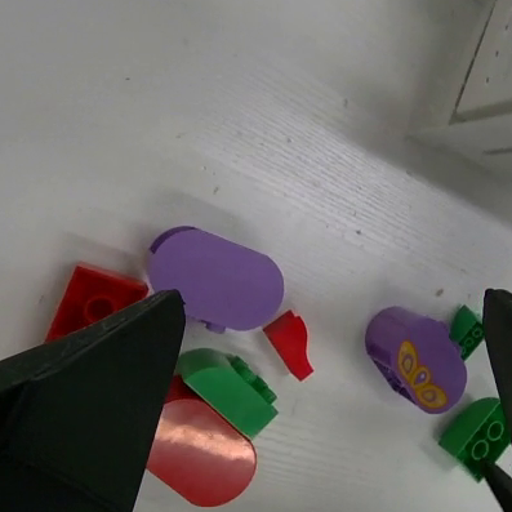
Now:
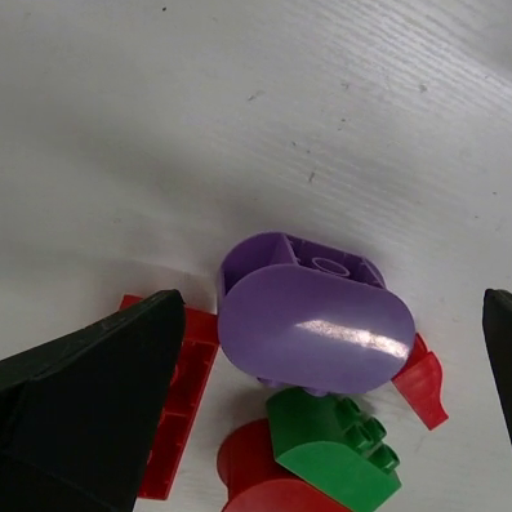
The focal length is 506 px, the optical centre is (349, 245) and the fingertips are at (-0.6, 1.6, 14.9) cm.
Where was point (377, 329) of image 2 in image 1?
[258, 281]
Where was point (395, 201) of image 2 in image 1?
[272, 211]
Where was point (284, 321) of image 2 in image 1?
[195, 270]
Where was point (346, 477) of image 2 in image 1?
[237, 401]
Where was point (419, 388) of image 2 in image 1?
[290, 346]
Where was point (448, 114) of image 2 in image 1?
[305, 157]
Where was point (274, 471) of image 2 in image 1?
[183, 391]
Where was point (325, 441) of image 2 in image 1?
[221, 368]
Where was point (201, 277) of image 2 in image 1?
[136, 257]
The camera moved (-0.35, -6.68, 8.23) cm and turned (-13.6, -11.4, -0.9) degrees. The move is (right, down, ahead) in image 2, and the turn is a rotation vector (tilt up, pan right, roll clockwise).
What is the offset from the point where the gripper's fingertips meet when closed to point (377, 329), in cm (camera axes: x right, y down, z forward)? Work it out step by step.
Same point in image 1: (258, 281)
Lens distortion: small
With the camera's turn undone = (258, 281) rotated by (13.6, 11.4, 0.9) degrees = (360, 159)
Shift in y = 159 - 329 = -170 px
Pixels from centre = 159 - 245 = -86 px
Depth = (focal length * move down - pixels from centre * move ahead) / shift = (506 * (-6.68) - (-86) * 8.23) / (-170) = (-3380.08 - (-707.78)) / (-170) = -2672.3 / (-170) = 15.7 cm
Right of the camera = (x - centre x) * depth / focal length = (377 - 349) * 15.7 / 506 = 0.9 cm
Down from the camera = (y - centre y) * depth / focal length = (329 - 245) * 15.7 / 506 = 2.6 cm
From the fingertips = (right, down, depth) - fingertips = (0.9, 2.6, 15.7) - (-0.6, 1.6, 14.9) = (1.5, 1.0, 0.8) cm
Between the fingers? maybe
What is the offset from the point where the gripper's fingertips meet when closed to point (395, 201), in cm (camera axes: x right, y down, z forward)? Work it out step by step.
Same point in image 1: (272, 211)
Lens distortion: small
With the camera's turn undone = (272, 211) rotated by (13.6, 11.4, 0.9) degrees = (374, 86)
Shift in y = 86 - 201 = -115 px
Pixels from centre = 86 - 245 = -159 px
Depth = (focal length * move down - pixels from centre * move ahead) / shift = (506 * (-6.68) - (-159) * 8.23) / (-115) = (-3380.08 - (-1308.57)) / (-115) = -2071.51 / (-115) = 18.0 cm
Right of the camera = (x - centre x) * depth / focal length = (395 - 349) * 18.0 / 506 = 1.6 cm
Down from the camera = (y - centre y) * depth / focal length = (201 - 245) * 18.0 / 506 = -1.6 cm
From the fingertips = (right, down, depth) - fingertips = (1.6, -1.6, 18.0) - (-0.6, 1.6, 14.9) = (2.2, -3.2, 3.1) cm
Between the fingers? no
